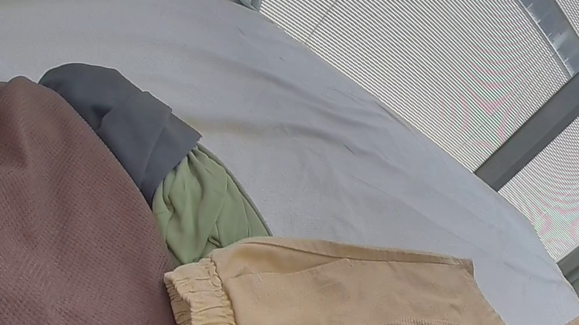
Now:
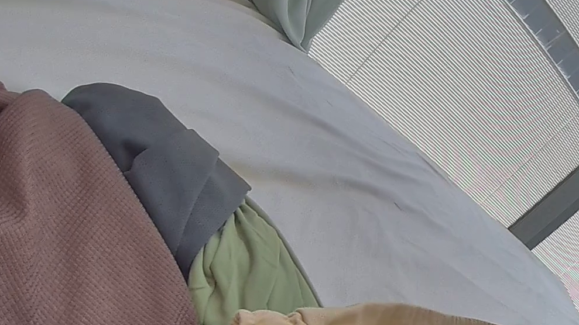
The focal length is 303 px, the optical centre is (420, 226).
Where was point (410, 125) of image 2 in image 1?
[368, 75]
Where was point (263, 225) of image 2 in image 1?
[212, 164]
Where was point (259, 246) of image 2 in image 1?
[209, 180]
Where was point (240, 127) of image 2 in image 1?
[192, 88]
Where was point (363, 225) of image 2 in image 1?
[312, 166]
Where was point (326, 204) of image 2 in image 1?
[275, 148]
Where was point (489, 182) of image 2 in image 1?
[452, 127]
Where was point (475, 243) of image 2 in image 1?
[432, 183]
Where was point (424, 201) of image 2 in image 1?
[378, 145]
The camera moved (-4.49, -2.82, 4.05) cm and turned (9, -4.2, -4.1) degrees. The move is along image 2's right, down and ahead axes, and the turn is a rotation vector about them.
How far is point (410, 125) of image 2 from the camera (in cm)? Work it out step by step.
In image 1: (368, 75)
Lens distortion: too large to triangulate
Depth by eye ≈ 118.2 cm
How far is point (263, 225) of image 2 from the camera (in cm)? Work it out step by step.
In image 1: (212, 164)
Lens distortion: too large to triangulate
Depth by eye ≈ 21.5 cm
